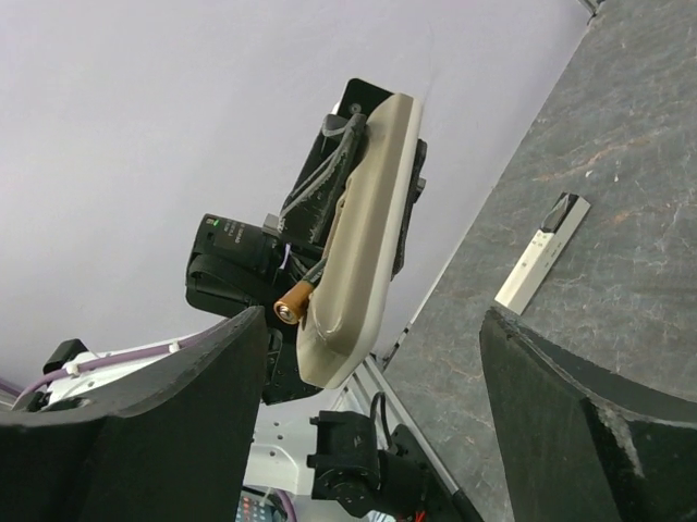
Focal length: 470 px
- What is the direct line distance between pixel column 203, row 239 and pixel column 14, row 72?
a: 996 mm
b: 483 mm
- b
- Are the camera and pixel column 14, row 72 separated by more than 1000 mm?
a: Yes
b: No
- b
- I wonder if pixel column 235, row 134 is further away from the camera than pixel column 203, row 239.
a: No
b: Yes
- b
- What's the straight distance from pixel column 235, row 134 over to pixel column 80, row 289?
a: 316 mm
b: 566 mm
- a
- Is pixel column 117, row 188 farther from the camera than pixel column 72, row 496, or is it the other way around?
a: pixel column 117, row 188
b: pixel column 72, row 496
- a
